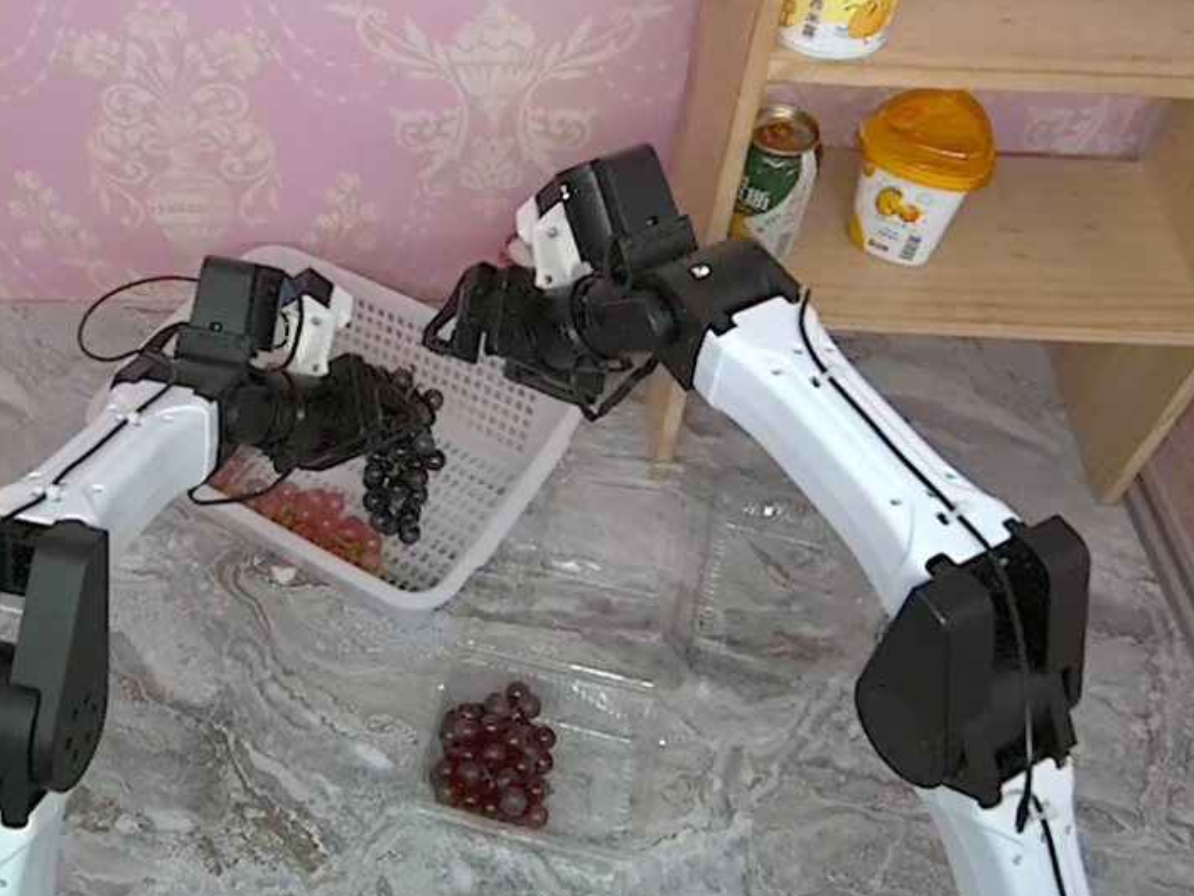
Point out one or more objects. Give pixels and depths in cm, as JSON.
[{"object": "yellow lidded cup", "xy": [921, 152], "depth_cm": 89.6}]
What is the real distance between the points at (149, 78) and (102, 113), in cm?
6.2
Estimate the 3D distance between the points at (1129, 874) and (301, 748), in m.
0.598
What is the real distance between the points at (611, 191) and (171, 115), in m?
0.499
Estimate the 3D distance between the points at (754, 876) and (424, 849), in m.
0.234
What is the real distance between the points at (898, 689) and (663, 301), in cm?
23.8
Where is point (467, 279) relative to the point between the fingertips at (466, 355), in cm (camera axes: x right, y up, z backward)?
-0.2, 4.6, 8.5
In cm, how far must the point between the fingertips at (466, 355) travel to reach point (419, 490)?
11.9
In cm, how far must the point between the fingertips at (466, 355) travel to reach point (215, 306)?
20.3
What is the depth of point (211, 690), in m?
0.973
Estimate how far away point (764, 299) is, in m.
0.687
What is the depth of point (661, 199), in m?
0.750
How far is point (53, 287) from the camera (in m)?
1.244
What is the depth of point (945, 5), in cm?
81.5
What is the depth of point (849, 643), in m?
0.999
